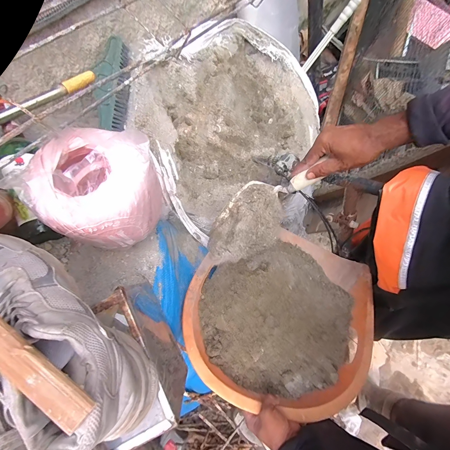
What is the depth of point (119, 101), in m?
0.533
